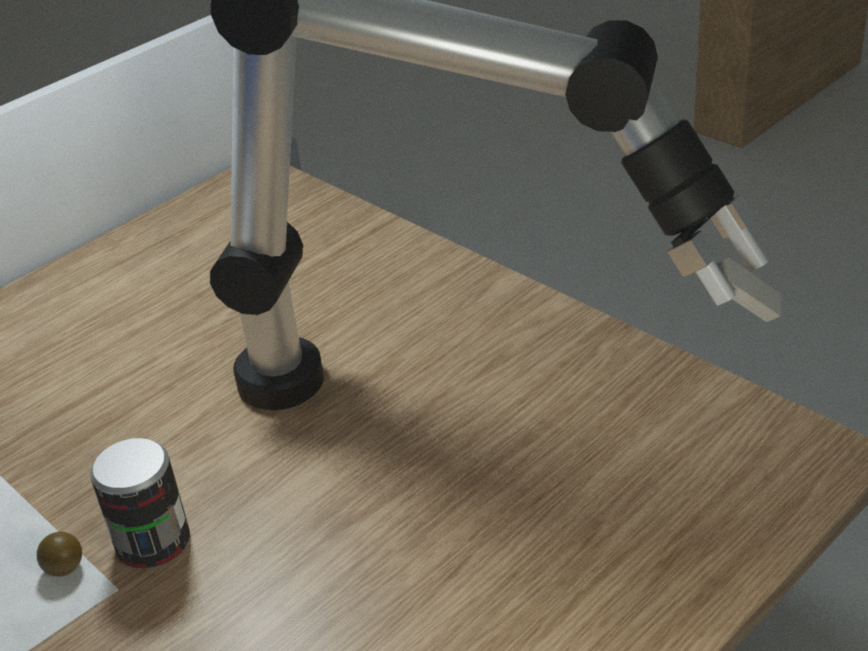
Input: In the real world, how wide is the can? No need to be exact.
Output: ~7cm
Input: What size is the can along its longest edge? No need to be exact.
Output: ~13cm
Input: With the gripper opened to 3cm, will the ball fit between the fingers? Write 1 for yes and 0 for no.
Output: 0
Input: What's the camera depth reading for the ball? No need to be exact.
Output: ~118cm
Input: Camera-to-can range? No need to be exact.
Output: ~115cm
